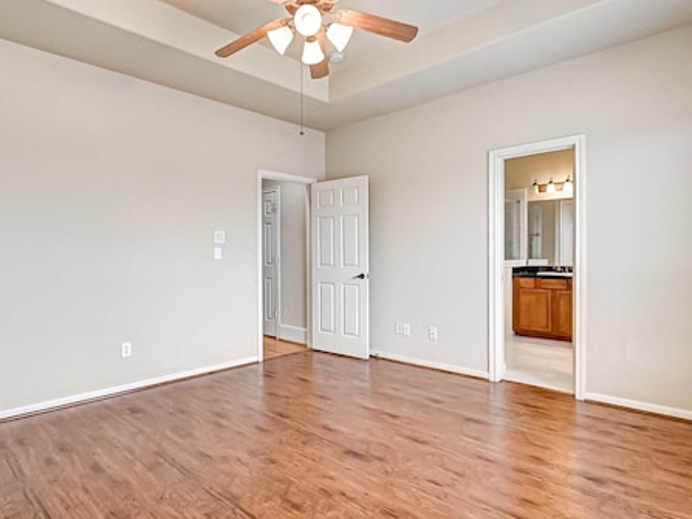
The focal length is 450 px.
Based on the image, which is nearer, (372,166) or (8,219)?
(8,219)

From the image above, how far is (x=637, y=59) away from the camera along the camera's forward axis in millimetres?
3578

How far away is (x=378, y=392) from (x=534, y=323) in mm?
3326

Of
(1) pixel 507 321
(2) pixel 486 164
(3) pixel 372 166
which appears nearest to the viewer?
(2) pixel 486 164

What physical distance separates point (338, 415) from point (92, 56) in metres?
3.36

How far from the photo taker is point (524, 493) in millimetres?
2332

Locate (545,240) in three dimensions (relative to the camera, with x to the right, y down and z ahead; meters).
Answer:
(3.03, -0.29, 7.27)

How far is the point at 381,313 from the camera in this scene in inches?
202

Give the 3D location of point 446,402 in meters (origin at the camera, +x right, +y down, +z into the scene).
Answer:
(0.79, 1.14, 3.71)

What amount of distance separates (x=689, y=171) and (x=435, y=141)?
204 centimetres

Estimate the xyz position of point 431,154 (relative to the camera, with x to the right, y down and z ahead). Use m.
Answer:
(0.85, -1.09, 4.71)

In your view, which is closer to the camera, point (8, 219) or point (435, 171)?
point (8, 219)

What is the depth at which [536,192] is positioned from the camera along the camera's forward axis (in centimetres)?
715

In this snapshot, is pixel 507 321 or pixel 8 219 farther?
pixel 507 321

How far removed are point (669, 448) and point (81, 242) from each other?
4.32 meters

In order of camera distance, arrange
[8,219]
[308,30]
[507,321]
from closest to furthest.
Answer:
[308,30] < [8,219] < [507,321]

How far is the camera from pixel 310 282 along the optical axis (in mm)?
5650

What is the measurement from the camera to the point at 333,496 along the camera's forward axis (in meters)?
2.22

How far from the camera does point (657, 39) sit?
11.5 feet

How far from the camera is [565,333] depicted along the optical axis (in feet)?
20.0

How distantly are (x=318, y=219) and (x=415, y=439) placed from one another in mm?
3134

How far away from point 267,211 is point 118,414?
3708 mm

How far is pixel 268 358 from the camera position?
505cm
